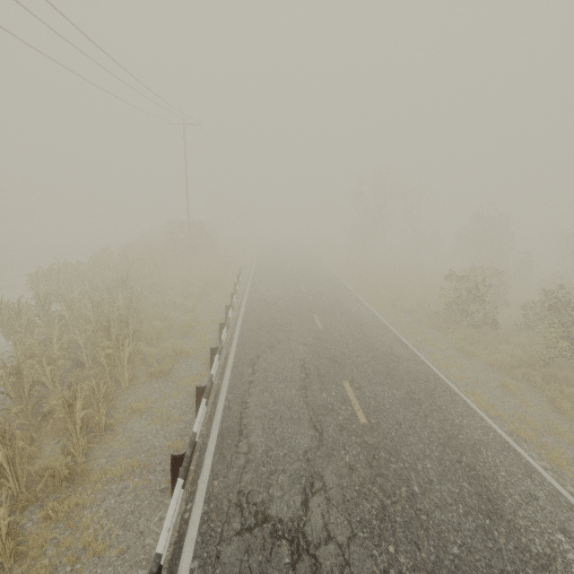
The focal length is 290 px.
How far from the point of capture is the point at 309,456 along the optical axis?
6070 mm

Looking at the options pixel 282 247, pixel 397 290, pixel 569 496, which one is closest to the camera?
pixel 569 496

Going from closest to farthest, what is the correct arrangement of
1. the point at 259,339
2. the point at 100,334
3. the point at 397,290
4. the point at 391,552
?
the point at 391,552
the point at 100,334
the point at 259,339
the point at 397,290

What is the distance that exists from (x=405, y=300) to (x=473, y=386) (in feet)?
34.0

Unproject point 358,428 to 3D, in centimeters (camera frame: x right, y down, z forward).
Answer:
(173, 343, 697)

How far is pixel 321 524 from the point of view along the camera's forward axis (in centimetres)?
478

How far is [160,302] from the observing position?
15.0 metres

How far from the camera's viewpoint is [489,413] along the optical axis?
8.18 metres

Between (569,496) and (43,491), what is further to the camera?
(569,496)

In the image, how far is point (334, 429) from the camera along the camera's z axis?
22.6 ft

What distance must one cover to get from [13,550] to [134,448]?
7.43ft

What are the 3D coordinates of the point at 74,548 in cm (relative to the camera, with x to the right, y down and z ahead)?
(-326, 402, 441)

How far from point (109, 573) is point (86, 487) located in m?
1.72

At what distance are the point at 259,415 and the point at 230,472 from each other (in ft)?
5.48

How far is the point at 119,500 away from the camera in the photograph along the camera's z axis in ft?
16.9

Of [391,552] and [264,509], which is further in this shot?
[264,509]

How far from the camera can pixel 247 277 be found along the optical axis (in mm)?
21703

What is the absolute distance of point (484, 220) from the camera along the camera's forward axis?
34.2 metres

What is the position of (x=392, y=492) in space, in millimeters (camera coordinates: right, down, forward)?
(1982, 3872, 5398)

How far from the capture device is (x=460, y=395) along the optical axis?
8875 millimetres

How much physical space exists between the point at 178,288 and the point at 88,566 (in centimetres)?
1431

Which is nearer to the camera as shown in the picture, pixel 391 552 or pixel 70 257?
pixel 391 552

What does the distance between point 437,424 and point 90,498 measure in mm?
7691
